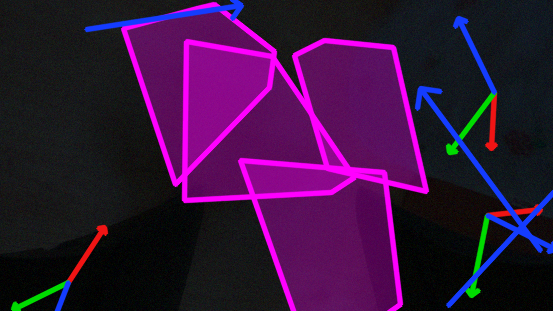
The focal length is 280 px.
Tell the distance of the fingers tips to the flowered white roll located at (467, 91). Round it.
9 cm
